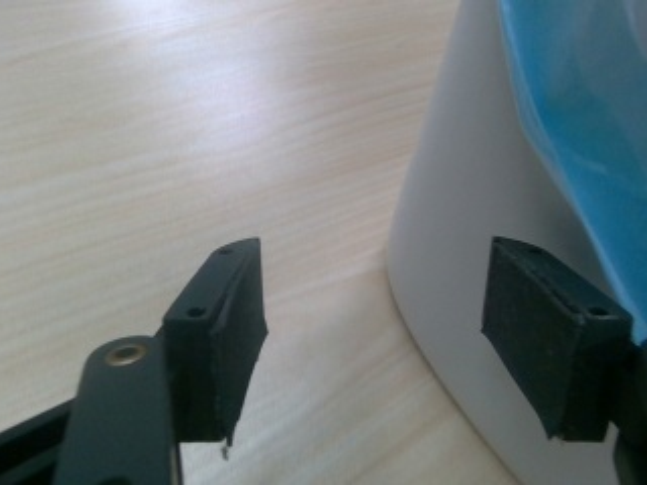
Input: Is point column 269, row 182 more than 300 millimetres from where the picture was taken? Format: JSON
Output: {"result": false}
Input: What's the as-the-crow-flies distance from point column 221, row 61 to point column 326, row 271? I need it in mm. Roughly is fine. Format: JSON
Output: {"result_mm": 180}
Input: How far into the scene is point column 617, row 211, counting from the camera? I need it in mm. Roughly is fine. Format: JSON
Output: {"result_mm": 83}
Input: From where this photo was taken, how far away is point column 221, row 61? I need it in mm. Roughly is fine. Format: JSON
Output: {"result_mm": 298}
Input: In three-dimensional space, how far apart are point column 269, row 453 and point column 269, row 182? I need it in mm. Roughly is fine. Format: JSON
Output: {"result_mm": 133}
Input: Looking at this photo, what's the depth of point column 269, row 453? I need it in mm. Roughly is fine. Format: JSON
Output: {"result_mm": 154}
